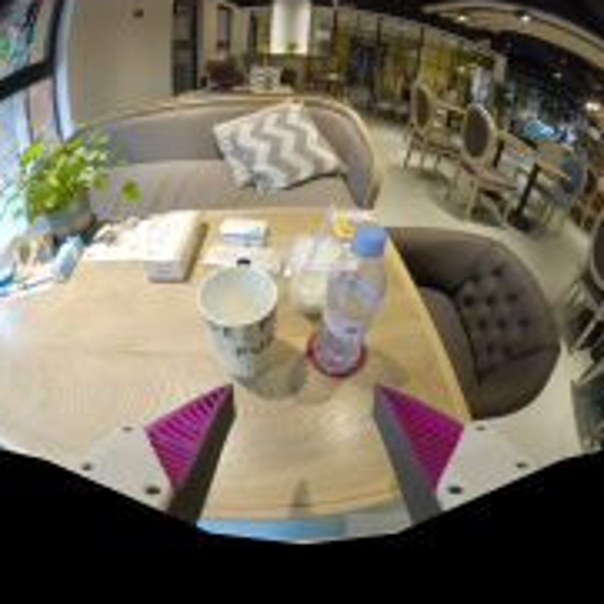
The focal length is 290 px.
State how much farther from the camera the dark tufted armchair at [492, 308] is than the book at [158, 245]. Use cm. Leave out the unit. Answer: 24.6
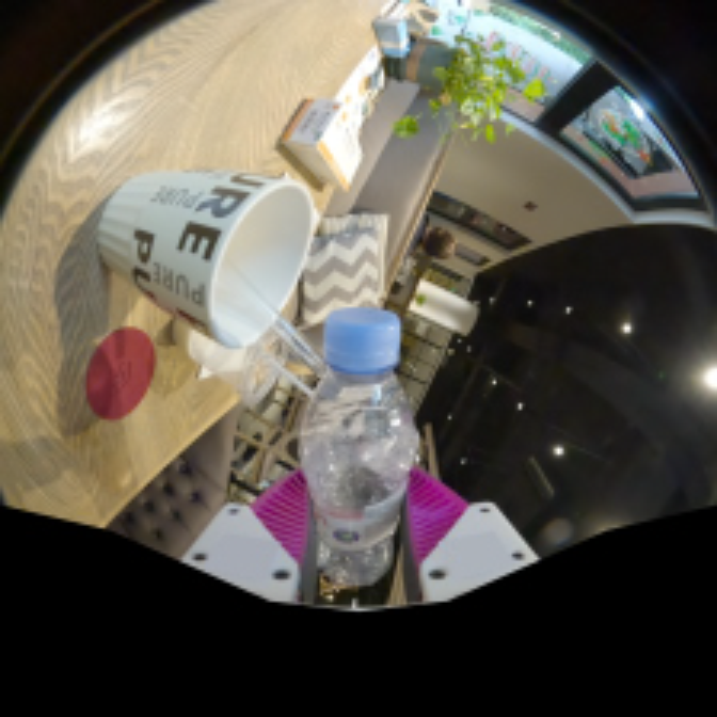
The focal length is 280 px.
State how much farther from the camera the grey zigzag-patterned cloth at [340, 270] is than the red round coaster at [123, 369]. Use cm. Leave out the unit. Answer: 94.0
